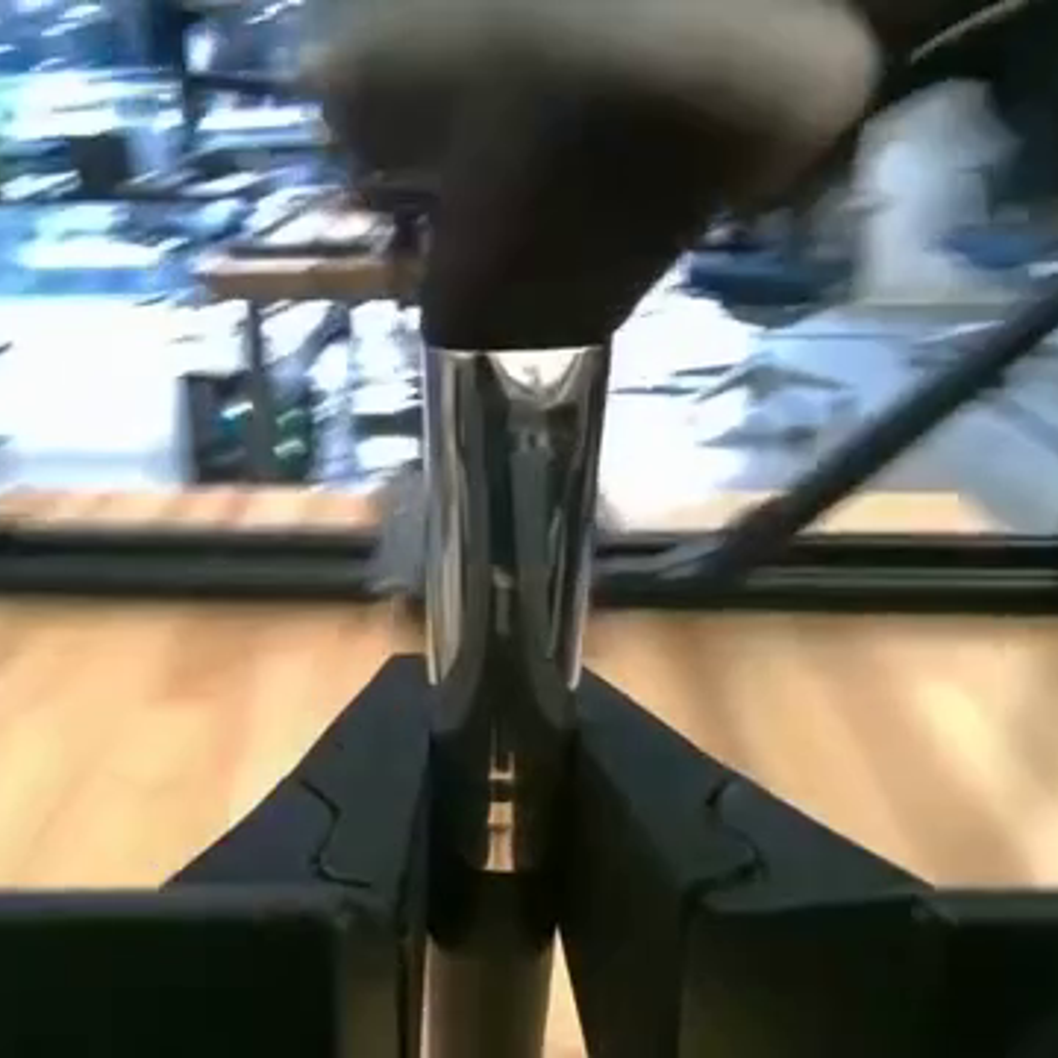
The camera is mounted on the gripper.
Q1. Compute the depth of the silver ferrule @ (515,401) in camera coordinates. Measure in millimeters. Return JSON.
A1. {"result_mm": 72}

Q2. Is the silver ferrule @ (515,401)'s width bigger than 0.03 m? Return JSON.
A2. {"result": false}

